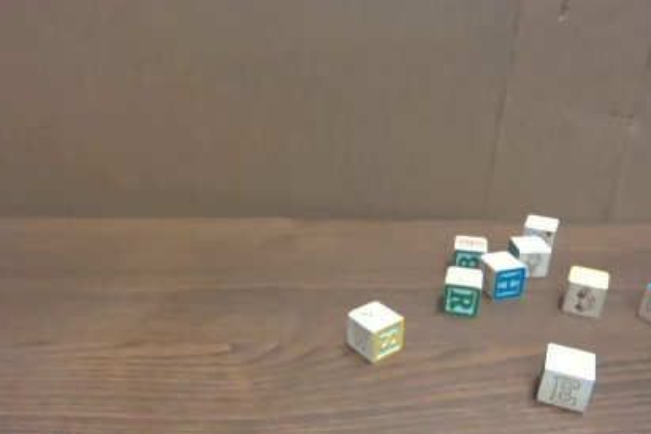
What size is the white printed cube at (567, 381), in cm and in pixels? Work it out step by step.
Real size ~ 3.9 cm
Edge pixels: (561, 406), (575, 349)
Size in the image = sqrt((575 - 561)**2 + (406 - 349)**2) = 59 px
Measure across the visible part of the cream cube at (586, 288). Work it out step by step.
Real size ~ 3.9 cm
Edge pixels: (580, 313), (592, 269)
Size in the image = sqrt((592 - 580)**2 + (313 - 269)**2) = 46 px
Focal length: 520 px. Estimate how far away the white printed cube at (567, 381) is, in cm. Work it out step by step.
Depth = focal length * real size / size in the image = 520 * 3.9 / 59 = 34.4 cm
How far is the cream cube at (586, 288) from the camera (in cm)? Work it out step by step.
Depth = focal length * real size / size in the image = 520 * 3.9 / 46 = 44.1 cm
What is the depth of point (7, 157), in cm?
65.8
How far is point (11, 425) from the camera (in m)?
0.331
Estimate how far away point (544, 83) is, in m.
0.548
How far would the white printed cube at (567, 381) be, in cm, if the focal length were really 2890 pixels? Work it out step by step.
Depth = focal length * real size / size in the image = 2890 * 3.9 / 59 = 191.0 cm
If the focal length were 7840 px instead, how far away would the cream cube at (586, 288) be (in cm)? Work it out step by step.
Depth = focal length * real size / size in the image = 7840 * 3.9 / 46 = 664.7 cm
